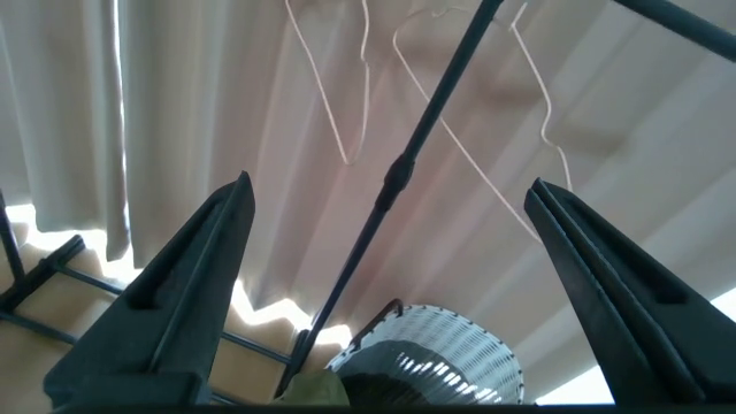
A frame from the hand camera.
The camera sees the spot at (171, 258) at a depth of 13.1 centimetres.
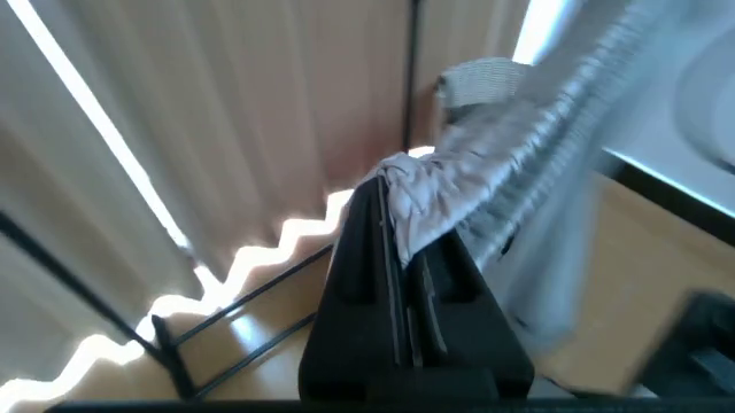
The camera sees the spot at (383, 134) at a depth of 122.2 centimetres.
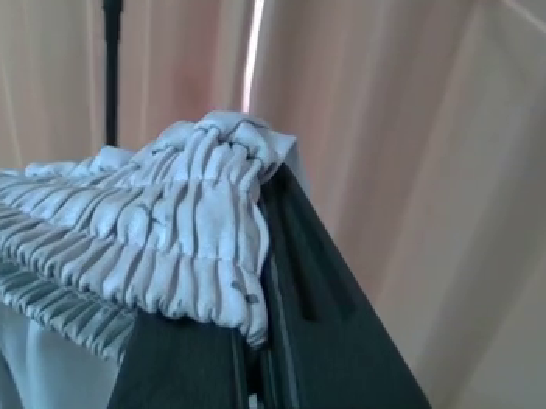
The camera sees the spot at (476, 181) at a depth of 69.7 centimetres.
